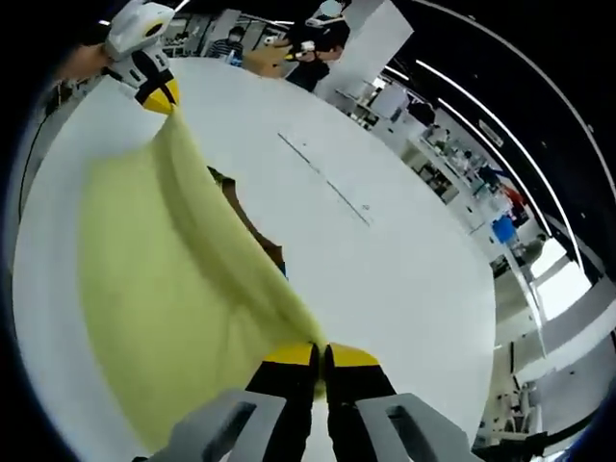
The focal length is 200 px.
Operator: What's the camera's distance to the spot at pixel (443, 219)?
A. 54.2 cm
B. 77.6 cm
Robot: A.
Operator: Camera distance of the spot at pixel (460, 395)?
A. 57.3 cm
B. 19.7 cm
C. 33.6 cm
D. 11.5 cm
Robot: B.
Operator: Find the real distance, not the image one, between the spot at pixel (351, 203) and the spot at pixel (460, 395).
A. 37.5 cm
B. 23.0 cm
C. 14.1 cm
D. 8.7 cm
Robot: A.
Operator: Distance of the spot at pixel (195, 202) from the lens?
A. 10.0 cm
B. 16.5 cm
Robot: B.
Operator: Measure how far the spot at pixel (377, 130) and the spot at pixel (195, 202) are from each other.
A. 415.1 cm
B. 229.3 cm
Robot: B.
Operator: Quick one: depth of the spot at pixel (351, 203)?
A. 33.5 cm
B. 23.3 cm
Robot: A.
